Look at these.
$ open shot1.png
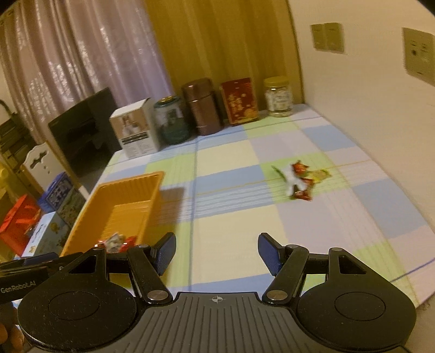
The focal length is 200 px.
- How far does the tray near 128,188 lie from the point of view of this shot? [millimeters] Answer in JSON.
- {"estimate_mm": 498}
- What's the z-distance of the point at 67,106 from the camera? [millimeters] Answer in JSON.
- {"estimate_mm": 1383}
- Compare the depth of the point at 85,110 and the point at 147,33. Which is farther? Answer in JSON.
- {"estimate": "point at 147,33"}
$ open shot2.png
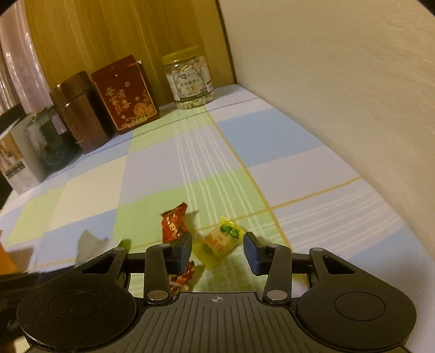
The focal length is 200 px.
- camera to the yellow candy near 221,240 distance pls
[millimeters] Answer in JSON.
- {"estimate_mm": 171}
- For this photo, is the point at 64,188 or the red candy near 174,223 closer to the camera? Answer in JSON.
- {"estimate": "red candy near 174,223"}
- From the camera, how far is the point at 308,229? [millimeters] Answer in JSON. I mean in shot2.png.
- {"estimate_mm": 166}
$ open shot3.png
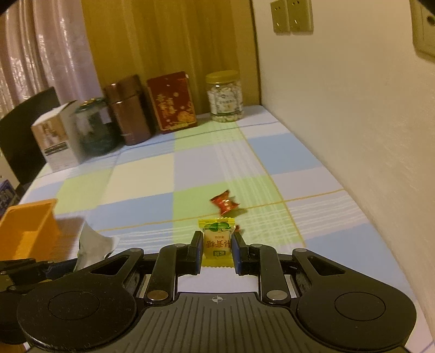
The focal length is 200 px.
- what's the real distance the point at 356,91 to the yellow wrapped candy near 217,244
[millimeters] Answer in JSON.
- {"estimate_mm": 282}
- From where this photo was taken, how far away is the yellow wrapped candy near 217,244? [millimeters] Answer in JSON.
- {"estimate_mm": 136}
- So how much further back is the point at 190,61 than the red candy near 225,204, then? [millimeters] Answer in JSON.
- {"estimate_mm": 226}
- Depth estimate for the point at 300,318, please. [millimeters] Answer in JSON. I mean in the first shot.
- {"estimate_mm": 45}
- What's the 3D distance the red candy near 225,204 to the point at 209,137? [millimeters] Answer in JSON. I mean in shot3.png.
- {"estimate_mm": 258}
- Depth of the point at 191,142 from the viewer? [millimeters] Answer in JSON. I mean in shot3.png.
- {"estimate_mm": 504}
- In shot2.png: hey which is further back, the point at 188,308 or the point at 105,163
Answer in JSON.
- {"estimate": "point at 105,163"}
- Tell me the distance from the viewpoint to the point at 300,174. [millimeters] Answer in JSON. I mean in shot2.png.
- {"estimate_mm": 216}
